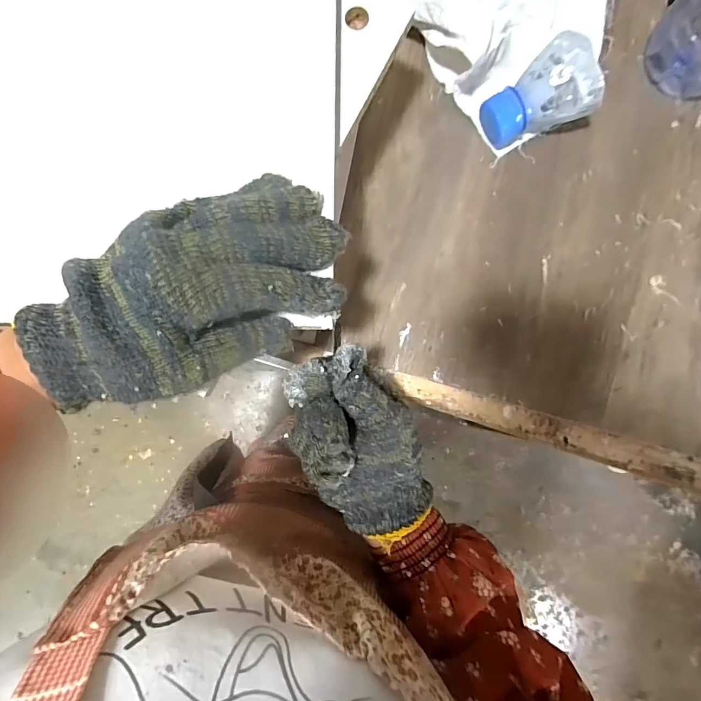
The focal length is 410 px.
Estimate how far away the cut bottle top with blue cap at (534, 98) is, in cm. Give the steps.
Endpoints: (492, 148), (595, 54)
Actual size ≈ 9.9 cm
Size in the image = √((595 − 492)² + (148 − 54)²) = 139 px
Distance = focal length × actual size / size in the image = 410 × 9.9 / 139 = 29.2 cm
